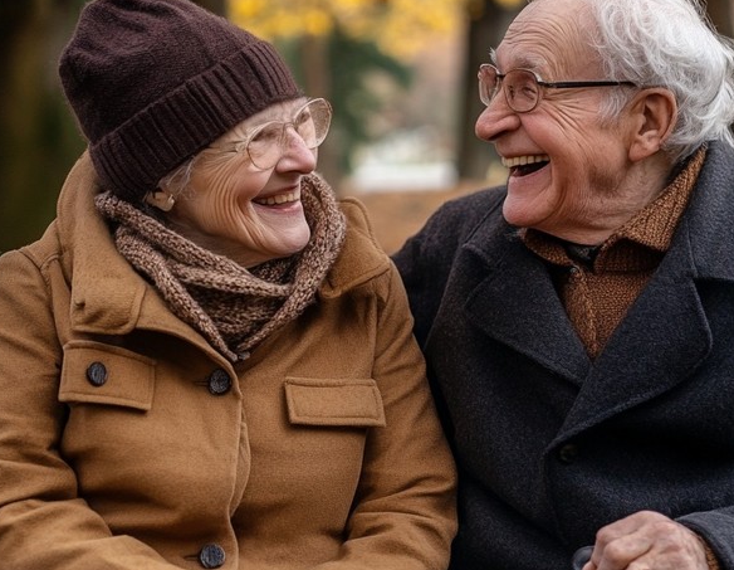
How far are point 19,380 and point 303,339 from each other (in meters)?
0.64

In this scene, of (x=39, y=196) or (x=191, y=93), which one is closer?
(x=191, y=93)

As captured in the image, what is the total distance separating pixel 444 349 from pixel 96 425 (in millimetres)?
855

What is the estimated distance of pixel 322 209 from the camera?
3.50 metres

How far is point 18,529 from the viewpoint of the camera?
10.2 feet

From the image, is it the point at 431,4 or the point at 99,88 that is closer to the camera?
the point at 99,88

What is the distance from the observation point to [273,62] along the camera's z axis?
3.43 meters

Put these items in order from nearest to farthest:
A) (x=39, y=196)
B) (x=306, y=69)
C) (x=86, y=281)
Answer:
1. (x=86, y=281)
2. (x=39, y=196)
3. (x=306, y=69)

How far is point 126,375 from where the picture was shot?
3.24 m

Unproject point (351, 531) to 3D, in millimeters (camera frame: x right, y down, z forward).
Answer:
(-36, 562, 3431)

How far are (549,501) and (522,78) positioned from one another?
3.17ft

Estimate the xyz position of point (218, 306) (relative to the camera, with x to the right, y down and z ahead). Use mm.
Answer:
(-330, 47, 3345)

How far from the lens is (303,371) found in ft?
11.2

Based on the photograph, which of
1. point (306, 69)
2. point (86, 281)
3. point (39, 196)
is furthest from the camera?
point (306, 69)

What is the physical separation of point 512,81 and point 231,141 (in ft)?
2.18

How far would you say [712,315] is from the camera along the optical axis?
332 centimetres

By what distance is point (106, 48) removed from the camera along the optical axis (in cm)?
335

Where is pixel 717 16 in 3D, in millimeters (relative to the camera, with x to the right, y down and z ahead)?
(2364, -1808, 10131)

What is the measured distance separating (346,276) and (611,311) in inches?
24.3

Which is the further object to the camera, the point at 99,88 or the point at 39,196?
the point at 39,196

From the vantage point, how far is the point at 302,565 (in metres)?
3.34

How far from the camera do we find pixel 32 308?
3287mm

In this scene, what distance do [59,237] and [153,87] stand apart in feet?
1.34
